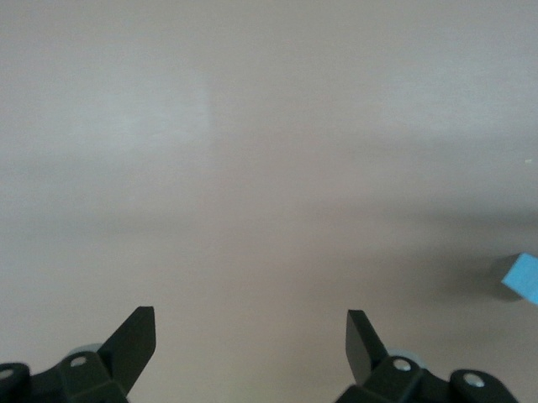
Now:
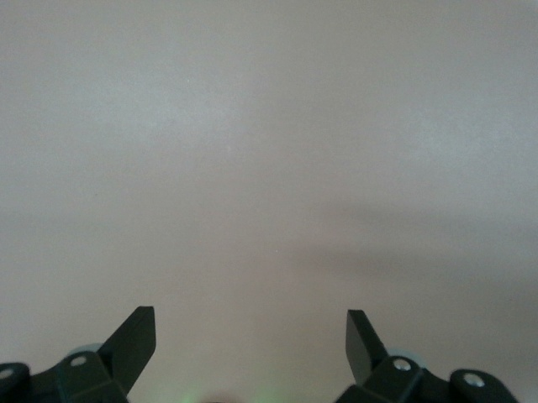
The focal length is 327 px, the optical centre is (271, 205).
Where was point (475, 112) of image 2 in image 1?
[398, 116]
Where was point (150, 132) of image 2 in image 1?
[44, 194]
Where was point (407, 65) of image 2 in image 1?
[308, 75]
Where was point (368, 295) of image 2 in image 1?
[309, 333]
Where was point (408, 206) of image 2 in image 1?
[338, 235]
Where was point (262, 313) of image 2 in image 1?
[200, 364]
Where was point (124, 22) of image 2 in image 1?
out of view
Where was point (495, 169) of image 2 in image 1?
[433, 178]
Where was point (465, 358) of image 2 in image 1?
hidden
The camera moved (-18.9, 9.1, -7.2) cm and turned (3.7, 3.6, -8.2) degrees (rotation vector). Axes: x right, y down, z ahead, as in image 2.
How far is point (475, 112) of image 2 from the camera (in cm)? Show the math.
Same point in image 1: (398, 116)
Lens distortion: small
Corrected for the turn = (398, 116) rotated by (-3.7, -3.6, 8.2) degrees = (383, 157)
Parallax in x = 383 - 475 = -92 px
Pixels from centre = 383 - 271 = 112 px
Depth = (focal length * move right - pixels from centre * move ahead) / parallax = (327 * (-18.9) - 112 * (-7.2)) / (-92) = (-6180.3 - (-806.4)) / (-92) = -5373.9 / (-92) = 58.4 cm
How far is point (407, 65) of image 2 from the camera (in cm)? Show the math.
Same point in image 1: (308, 75)
Lens distortion: small
Corrected for the turn = (308, 75) rotated by (-3.7, -3.6, 8.2) degrees = (303, 104)
Parallax in x = 303 - 407 = -104 px
Pixels from centre = 303 - 271 = 32 px
Depth = (focal length * move right - pixels from centre * move ahead) / parallax = (327 * (-18.9) - 32 * (-7.2)) / (-104) = (-6180.3 - (-230.4)) / (-104) = -5949.9 / (-104) = 57.2 cm
